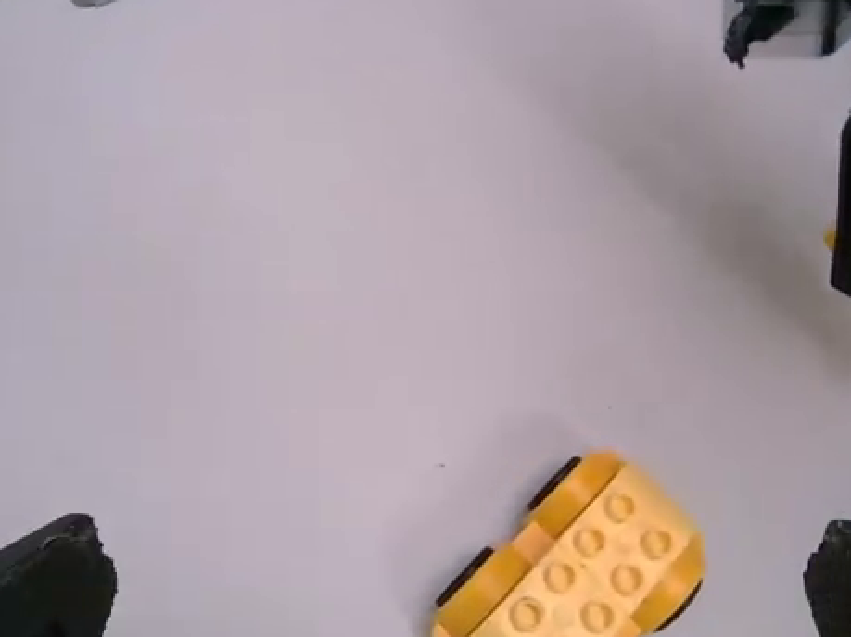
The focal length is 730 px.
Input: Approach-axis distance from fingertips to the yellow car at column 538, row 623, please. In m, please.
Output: Close to 0.081 m.
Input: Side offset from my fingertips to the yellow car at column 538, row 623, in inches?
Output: Looks like 1.0 in right.
